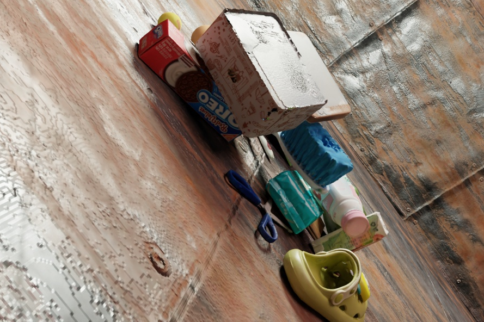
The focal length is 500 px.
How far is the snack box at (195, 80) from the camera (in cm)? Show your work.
Opposite edges: (143, 35), (241, 133)
Actual span ≈ 20.8 cm
Apparent span = √((241 − 143)² + (133 − 35)²) = 139 px
Distance from the camera = focal length × actual span / apparent span = 500 × 20.8 / 139 = 74.8 cm
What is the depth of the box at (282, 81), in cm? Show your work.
Opposite edges: (227, 9), (291, 129)
Actual span ≈ 21.6 cm
Apparent span = √((291 − 227)² + (129 − 9)²) = 136 px
Distance from the camera = focal length × actual span / apparent span = 500 × 21.6 / 136 = 79.4 cm
